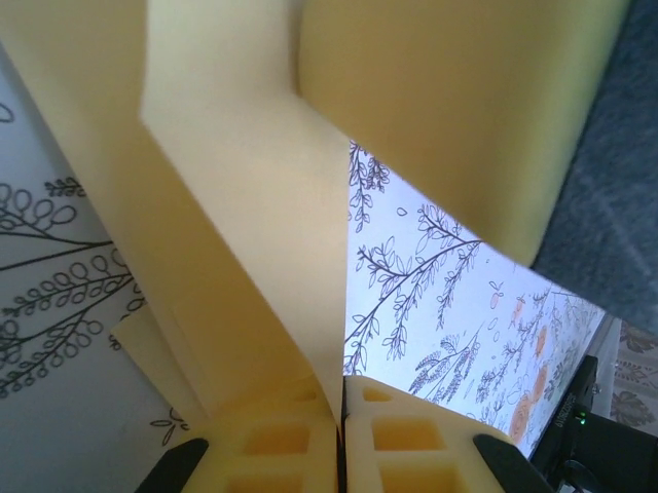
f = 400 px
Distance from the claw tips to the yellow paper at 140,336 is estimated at 47 millimeters.
